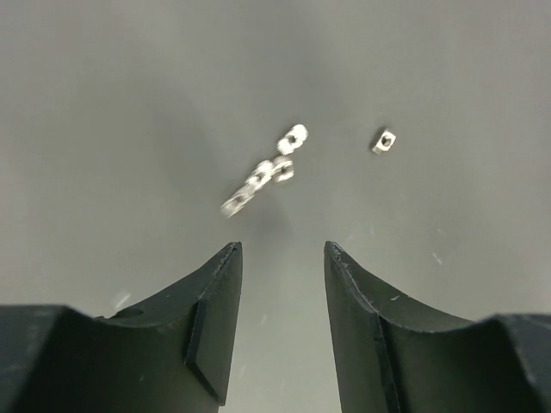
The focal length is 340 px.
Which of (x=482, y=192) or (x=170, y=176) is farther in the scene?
(x=482, y=192)

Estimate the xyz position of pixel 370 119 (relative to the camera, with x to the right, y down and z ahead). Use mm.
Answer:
(49, -47, 180)

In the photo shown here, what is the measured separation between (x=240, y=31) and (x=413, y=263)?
161 mm

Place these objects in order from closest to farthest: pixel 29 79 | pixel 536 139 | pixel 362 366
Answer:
pixel 362 366
pixel 29 79
pixel 536 139

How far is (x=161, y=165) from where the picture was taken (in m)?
0.169

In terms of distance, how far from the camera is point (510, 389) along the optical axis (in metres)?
0.032

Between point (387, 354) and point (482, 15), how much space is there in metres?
0.196

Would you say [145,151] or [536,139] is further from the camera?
[536,139]

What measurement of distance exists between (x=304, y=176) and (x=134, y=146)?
8.7cm

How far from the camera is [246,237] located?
0.183 meters

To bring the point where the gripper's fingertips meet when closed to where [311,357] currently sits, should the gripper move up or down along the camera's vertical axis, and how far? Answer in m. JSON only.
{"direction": "down", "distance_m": 0.073}

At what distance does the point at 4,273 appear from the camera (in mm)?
168

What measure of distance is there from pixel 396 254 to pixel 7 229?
0.680 feet

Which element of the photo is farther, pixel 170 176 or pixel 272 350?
pixel 272 350

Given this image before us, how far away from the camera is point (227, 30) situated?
161 millimetres

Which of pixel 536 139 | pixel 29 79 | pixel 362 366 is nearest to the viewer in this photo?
pixel 362 366

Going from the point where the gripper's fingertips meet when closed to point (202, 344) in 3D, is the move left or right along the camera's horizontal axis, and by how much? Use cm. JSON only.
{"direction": "left", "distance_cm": 2.0}

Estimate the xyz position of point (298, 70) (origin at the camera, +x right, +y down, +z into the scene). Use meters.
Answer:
(0.009, -0.069, 0.169)

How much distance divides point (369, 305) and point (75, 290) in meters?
0.162

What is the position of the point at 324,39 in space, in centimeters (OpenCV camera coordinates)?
(2.2, -8.4, 16.8)

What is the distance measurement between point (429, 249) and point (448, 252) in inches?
0.52

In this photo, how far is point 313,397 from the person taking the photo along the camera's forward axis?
0.210m

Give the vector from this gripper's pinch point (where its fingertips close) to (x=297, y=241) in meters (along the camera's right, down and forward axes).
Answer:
(0.009, 0.000, 0.039)

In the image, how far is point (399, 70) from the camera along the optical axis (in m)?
0.177

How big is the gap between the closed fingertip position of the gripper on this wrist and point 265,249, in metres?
0.038

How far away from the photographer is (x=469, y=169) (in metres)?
0.195

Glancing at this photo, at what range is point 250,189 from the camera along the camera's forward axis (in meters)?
0.175
